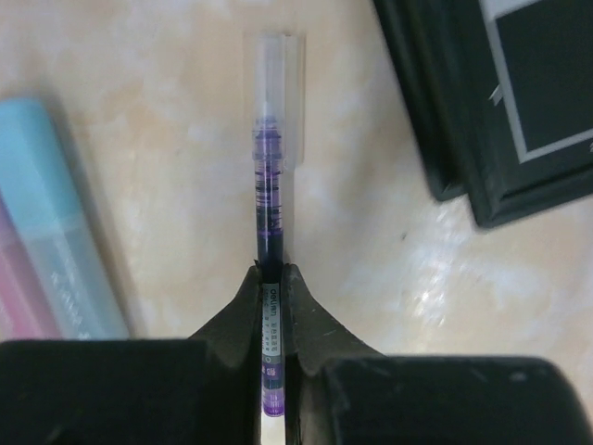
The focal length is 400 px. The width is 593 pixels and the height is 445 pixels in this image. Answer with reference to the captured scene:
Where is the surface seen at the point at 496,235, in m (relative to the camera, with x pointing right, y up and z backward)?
(0.073, -0.005, -0.150)

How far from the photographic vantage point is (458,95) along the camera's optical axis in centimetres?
10.1

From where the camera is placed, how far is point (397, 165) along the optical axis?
0.469 ft

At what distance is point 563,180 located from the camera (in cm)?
10.7

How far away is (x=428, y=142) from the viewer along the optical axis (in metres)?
0.14

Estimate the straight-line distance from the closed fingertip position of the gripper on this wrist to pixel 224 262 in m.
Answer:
0.02

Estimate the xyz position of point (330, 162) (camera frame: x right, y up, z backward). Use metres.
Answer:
(0.012, 0.021, -0.143)

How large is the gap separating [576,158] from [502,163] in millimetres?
19

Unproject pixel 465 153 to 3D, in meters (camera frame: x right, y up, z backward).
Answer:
(0.043, 0.018, -0.105)

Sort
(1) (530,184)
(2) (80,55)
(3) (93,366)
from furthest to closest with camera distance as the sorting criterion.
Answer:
(2) (80,55) → (1) (530,184) → (3) (93,366)

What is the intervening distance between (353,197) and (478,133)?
5.2 centimetres

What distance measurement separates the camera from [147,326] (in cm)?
16.1

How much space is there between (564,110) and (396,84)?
51mm

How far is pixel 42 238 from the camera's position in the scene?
0.13m

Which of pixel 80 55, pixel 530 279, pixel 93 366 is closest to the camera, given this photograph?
pixel 93 366

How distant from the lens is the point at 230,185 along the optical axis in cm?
14.5

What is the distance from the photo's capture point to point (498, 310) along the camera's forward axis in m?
0.16

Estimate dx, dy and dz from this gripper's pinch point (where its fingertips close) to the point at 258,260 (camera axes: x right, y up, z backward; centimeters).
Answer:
(-0.6, 0.6, 1.0)

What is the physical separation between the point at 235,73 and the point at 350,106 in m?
0.04

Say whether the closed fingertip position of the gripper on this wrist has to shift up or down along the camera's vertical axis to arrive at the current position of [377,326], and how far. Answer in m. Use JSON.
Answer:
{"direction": "down", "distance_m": 0.022}

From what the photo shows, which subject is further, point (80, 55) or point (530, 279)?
point (530, 279)

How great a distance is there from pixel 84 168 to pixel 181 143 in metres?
0.04

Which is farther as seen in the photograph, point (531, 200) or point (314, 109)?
point (314, 109)

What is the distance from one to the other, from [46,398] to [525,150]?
0.11 m

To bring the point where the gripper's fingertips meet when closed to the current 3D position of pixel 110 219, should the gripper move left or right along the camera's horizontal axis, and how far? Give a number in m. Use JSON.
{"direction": "left", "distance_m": 0.063}

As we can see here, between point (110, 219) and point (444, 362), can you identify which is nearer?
point (444, 362)

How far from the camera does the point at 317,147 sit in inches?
5.57
